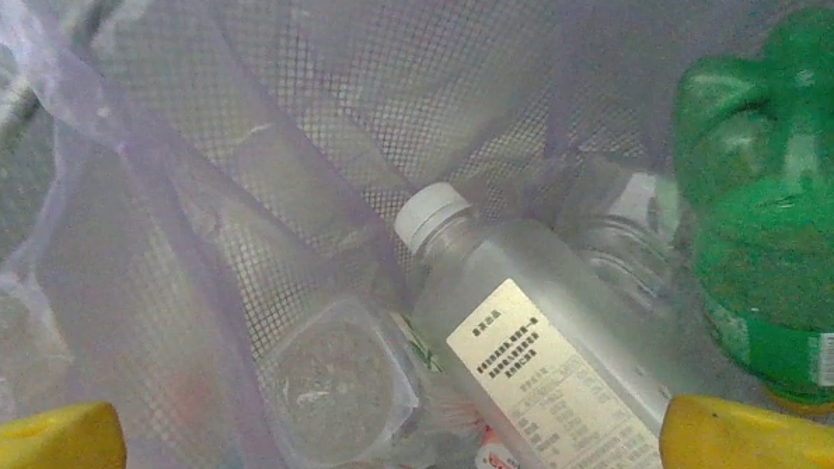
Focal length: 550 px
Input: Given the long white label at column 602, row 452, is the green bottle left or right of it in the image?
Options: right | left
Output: right
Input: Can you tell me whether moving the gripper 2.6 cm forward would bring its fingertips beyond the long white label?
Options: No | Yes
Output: No
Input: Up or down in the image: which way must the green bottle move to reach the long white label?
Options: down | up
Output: down
